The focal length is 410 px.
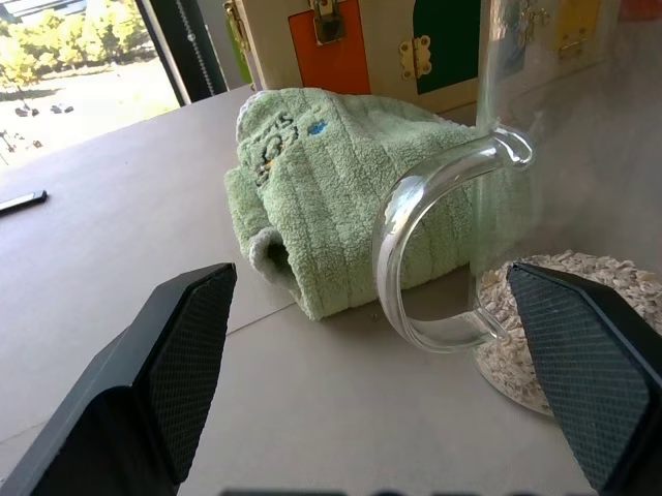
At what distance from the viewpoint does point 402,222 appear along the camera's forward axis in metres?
0.119

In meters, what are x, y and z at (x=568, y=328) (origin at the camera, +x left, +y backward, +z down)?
(-0.046, -0.080, 0.015)

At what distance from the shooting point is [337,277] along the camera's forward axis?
0.174 meters

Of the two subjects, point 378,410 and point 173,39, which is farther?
point 173,39

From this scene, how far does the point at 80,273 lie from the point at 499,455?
0.869 ft

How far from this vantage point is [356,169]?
193mm

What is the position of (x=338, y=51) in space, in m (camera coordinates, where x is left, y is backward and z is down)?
(-0.005, -0.281, -0.139)

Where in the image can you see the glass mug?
[539,207]

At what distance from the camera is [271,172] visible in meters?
0.229

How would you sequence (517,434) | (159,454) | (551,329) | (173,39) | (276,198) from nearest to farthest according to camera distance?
(159,454) < (551,329) < (517,434) < (276,198) < (173,39)

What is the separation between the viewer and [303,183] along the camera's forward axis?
203 mm

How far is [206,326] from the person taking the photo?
0.272 ft

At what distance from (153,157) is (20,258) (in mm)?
143

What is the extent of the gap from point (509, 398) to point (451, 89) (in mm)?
258

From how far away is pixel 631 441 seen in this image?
62 millimetres

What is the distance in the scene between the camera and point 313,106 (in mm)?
239

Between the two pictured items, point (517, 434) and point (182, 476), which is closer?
point (182, 476)

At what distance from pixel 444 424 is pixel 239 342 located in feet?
0.315
